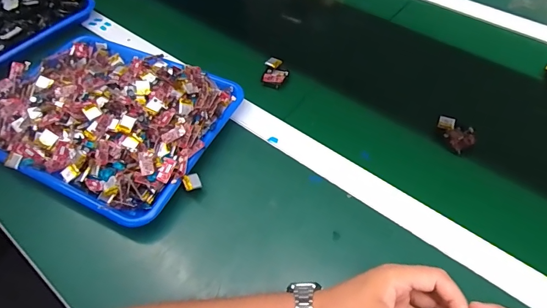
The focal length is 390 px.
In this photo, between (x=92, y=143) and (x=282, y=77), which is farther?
(x=282, y=77)

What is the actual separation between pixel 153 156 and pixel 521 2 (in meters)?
0.68

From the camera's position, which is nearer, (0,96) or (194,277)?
(194,277)

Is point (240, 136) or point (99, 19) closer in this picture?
point (240, 136)

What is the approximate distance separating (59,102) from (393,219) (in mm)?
457

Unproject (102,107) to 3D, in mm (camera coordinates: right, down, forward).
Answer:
(-225, -61, 508)

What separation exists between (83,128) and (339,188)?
0.33 meters

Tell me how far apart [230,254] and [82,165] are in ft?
0.72

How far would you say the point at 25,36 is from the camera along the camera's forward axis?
2.086 feet

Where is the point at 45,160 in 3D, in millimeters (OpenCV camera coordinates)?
(-287, 8, 487)

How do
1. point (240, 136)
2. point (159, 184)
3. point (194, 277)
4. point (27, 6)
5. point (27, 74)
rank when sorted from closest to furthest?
1. point (194, 277)
2. point (159, 184)
3. point (240, 136)
4. point (27, 74)
5. point (27, 6)

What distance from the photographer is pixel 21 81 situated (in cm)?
56.5

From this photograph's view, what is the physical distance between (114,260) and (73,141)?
16.2 cm

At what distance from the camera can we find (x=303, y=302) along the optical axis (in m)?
0.34

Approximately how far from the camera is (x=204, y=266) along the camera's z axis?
0.42 m

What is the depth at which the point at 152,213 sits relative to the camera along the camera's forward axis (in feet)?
1.45

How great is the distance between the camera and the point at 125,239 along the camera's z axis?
463 millimetres

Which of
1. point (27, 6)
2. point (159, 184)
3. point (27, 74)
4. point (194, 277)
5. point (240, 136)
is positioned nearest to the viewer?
point (194, 277)

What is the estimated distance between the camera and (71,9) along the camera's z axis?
0.67 m

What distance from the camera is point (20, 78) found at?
0.57 meters

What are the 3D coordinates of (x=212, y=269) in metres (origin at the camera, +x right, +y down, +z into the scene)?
(-0.066, 0.125, 0.422)

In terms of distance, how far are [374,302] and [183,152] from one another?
0.28 metres

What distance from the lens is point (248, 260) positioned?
1.403ft
